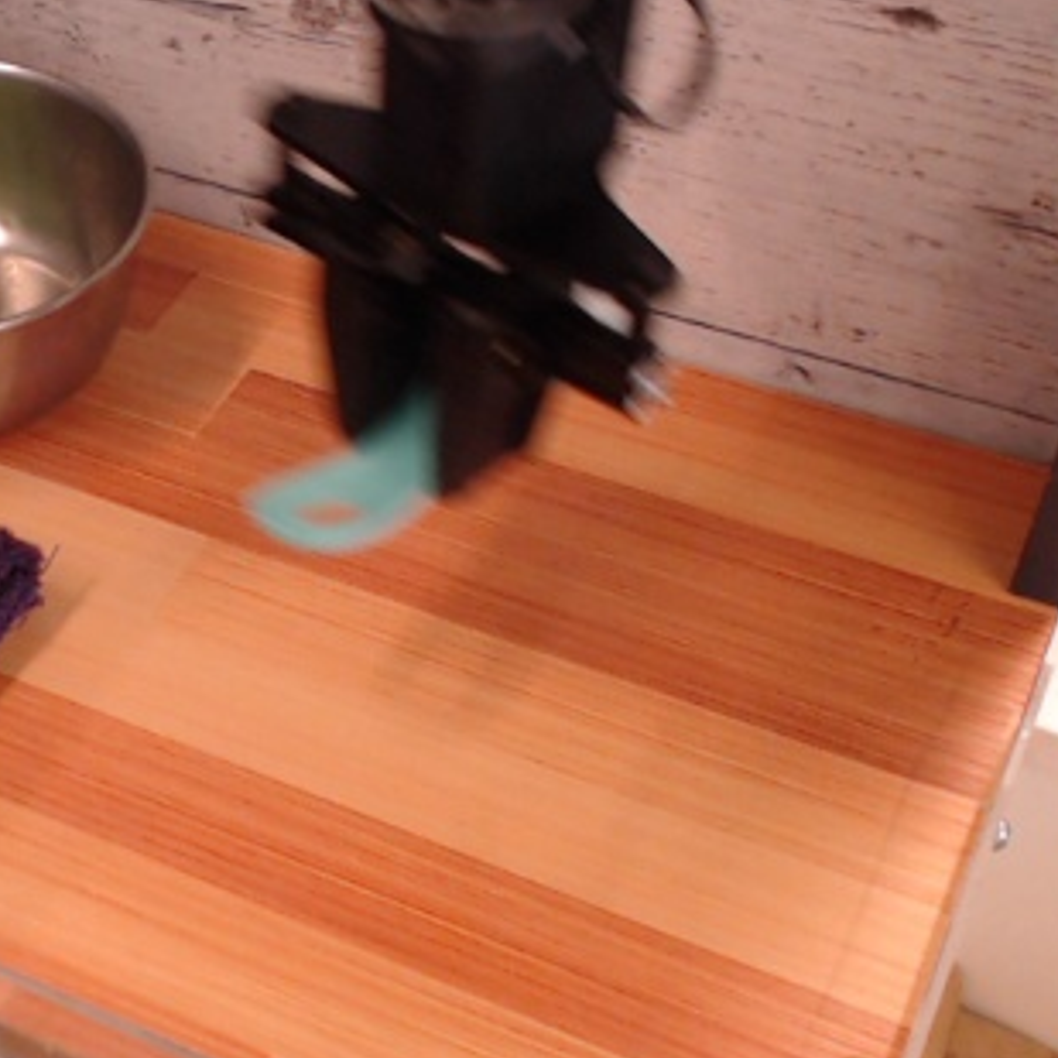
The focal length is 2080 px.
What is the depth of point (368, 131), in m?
0.42
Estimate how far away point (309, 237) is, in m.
0.44
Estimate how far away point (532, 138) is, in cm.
39.6
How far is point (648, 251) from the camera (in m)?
0.39
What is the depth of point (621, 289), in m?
0.39
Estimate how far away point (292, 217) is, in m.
0.44
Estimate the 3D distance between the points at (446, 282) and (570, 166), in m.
0.03
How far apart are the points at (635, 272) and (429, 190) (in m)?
0.04
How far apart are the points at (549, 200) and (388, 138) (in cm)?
3.4
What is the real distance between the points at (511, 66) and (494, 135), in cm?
1.3
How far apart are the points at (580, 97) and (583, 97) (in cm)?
0.1
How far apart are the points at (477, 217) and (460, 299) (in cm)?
2.6
